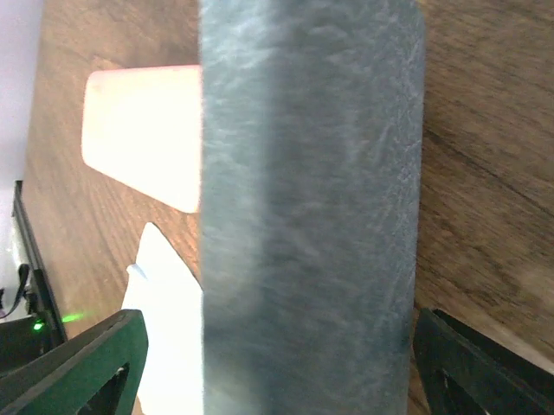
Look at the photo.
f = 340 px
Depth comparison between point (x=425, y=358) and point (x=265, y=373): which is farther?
point (x=425, y=358)
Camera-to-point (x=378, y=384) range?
8.0 centimeters
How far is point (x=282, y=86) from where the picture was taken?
6.2 centimeters
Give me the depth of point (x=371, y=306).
7.5 centimeters
